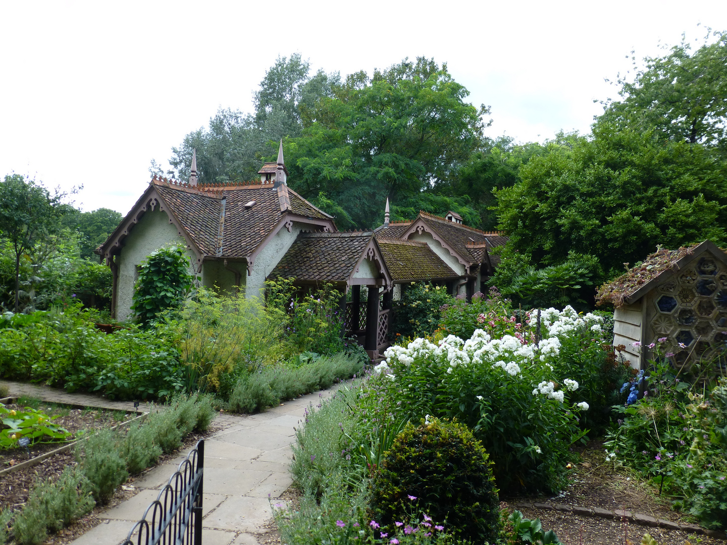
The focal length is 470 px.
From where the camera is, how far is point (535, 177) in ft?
55.2

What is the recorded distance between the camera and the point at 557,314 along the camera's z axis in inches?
334

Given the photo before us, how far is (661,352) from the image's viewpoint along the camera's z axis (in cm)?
614

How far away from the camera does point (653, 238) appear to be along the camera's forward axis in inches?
556

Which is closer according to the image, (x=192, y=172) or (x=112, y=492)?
(x=112, y=492)

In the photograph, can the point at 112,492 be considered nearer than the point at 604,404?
Yes

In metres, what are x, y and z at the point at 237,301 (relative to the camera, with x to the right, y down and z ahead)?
(-2.91, 0.66, 10.88)

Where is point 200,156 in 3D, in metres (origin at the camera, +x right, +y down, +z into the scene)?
(-12.54, -8.92, 36.28)

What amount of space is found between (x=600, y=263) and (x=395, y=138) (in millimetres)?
20277

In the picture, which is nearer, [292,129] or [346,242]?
[346,242]

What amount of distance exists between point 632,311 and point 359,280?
26.2 ft

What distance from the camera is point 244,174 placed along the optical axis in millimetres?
34250

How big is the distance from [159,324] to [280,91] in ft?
124

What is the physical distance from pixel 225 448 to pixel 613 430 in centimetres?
495

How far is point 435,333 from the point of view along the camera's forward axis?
10.3 metres

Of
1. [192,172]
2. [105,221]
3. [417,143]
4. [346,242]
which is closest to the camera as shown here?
[346,242]

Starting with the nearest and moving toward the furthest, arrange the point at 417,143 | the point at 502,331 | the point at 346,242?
the point at 502,331 < the point at 346,242 < the point at 417,143

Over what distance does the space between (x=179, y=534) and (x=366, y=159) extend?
31924mm

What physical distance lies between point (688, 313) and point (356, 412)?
4.58 m

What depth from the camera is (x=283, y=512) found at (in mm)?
3588

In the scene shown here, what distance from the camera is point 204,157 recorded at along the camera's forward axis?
1427 inches

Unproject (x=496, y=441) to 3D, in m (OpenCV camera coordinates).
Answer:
(1.25, 1.60, 4.46)

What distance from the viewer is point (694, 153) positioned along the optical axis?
15.2 metres
